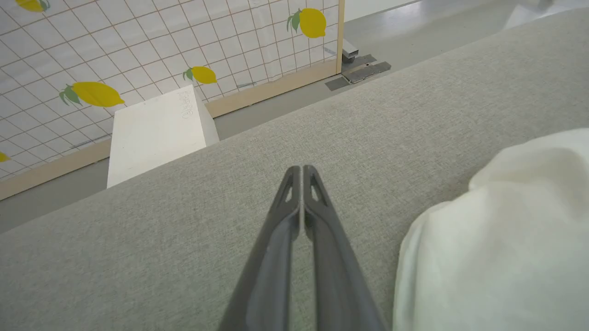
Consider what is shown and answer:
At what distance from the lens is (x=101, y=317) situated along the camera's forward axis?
12.6 cm

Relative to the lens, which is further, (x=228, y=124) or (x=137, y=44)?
(x=228, y=124)

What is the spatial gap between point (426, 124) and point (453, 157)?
3.7 centimetres

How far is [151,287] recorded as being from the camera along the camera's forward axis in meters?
0.134

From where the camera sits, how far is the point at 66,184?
0.656m

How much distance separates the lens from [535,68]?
214 millimetres

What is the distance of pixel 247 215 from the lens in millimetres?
155

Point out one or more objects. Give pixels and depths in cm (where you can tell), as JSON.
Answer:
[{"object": "white cloth", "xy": [497, 239]}, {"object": "white box", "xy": [152, 133], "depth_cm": 53.1}, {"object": "lemon-patterned screen", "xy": [137, 46], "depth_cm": 50.0}]

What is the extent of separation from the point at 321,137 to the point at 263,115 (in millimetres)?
563

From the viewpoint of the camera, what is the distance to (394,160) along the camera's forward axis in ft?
0.542

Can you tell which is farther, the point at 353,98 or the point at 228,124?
the point at 228,124

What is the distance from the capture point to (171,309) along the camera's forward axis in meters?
0.125

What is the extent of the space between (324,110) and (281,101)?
21.89 inches

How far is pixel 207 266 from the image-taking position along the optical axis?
137 millimetres

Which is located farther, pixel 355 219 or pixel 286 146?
pixel 286 146

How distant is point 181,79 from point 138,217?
0.532m

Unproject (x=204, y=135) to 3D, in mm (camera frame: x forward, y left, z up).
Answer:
(516, 203, 51)

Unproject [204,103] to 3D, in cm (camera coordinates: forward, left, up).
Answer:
(67.3, 26.7, 16.3)
